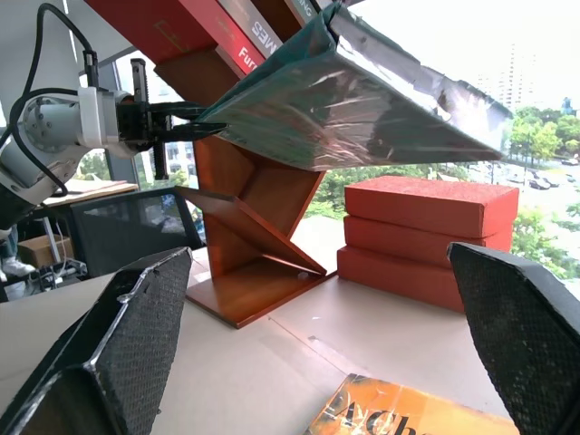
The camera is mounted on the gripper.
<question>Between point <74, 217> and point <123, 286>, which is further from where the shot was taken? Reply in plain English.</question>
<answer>Point <74, 217>, I'd say.</answer>
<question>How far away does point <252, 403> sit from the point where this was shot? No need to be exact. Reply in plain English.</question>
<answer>That's 0.35 m.</answer>
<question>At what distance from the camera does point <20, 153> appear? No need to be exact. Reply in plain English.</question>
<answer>I'd say 0.34 m.</answer>
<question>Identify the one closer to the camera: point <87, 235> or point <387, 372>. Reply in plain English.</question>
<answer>It's point <387, 372>.</answer>
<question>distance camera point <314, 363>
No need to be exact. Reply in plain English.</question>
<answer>The depth is 0.40 m.</answer>
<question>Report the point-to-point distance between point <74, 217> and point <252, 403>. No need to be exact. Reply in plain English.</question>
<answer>roughly 0.82 m</answer>
